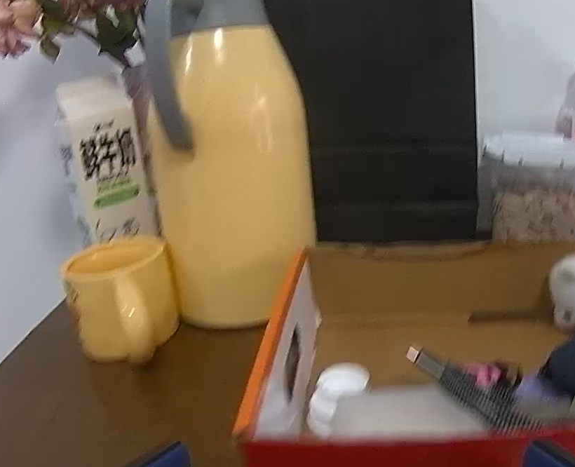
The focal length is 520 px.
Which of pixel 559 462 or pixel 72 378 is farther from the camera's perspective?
pixel 72 378

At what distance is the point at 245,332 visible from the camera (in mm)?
444

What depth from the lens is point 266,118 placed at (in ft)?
1.374

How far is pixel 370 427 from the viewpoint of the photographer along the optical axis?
0.796 feet

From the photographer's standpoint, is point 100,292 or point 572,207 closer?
point 100,292

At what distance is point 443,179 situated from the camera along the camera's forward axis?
530 mm

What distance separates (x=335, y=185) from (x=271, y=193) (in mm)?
142

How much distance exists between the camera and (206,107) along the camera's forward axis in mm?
400

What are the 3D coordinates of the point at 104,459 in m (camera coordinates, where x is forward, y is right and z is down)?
(0.300, -0.122, 0.139)

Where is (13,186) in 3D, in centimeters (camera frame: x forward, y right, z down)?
(73.8, -42.8, -8.6)

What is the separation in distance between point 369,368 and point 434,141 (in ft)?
0.871

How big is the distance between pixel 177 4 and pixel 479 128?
1.352ft

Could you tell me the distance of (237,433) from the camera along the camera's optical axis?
0.671ft

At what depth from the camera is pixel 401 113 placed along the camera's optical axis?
0.521 metres

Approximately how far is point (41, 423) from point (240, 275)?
203 mm

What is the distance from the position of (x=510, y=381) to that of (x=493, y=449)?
0.123m

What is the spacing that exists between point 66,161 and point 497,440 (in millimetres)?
500

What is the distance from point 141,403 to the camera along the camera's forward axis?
35.8cm

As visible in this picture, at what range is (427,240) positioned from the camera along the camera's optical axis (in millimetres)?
550

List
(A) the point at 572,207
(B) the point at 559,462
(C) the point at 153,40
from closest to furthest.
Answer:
(B) the point at 559,462
(C) the point at 153,40
(A) the point at 572,207

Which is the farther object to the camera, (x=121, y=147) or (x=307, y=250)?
(x=121, y=147)

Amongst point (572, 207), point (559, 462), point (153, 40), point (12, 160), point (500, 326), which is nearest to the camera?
point (559, 462)

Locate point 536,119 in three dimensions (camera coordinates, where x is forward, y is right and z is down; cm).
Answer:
(60.4, 30.8, -15.5)
